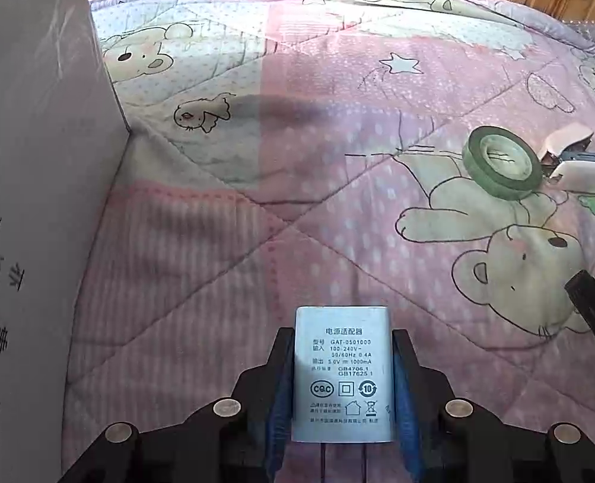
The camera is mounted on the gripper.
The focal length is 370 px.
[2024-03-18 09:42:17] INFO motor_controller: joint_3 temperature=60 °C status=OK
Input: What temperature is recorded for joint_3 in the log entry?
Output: The recorded temperature for joint_3 is 60 °C.
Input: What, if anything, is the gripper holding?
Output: A white power adapter
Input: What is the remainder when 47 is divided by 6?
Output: The remainder when 47 is divided by 6 is 5.
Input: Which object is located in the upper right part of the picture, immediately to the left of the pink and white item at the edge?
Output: A roll of tape
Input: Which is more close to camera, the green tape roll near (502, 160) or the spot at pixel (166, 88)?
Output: That's the green tape roll near (502, 160).
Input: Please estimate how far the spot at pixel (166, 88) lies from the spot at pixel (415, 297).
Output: Straight line: 7.5 in.
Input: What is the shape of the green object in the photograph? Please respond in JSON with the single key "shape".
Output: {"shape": "ring"}
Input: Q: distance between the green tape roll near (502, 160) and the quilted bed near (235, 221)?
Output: About 5.7 in, straight-line.
